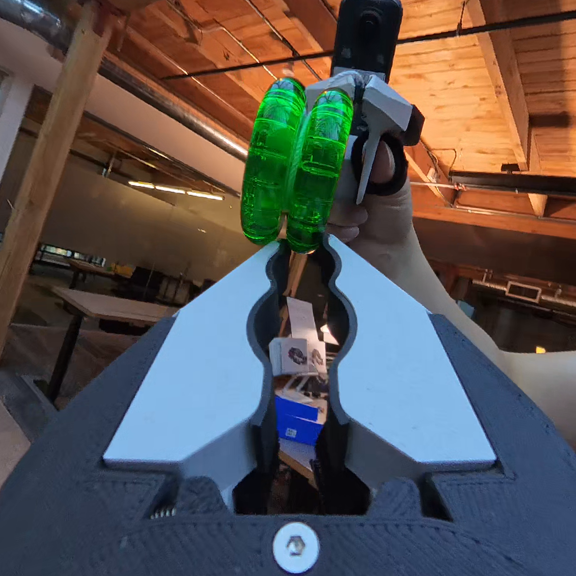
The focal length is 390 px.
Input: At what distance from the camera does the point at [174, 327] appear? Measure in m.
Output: The depth of the point at [174, 327] is 0.094 m.
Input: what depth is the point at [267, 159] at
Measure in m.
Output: Along the camera's viewing axis, the point at [267, 159] is 0.113 m out.
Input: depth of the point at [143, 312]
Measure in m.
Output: The depth of the point at [143, 312] is 3.181 m.
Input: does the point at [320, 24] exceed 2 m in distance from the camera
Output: yes
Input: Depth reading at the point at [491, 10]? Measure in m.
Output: The image puts the point at [491, 10] at a depth of 2.277 m.
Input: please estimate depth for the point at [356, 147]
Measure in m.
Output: The point at [356, 147] appears at a camera distance of 0.224 m.
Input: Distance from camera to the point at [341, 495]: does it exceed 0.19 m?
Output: yes
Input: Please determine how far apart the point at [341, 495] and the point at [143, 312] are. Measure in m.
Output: A straight line from the point at [341, 495] to the point at [143, 312] would be 2.996 m long.
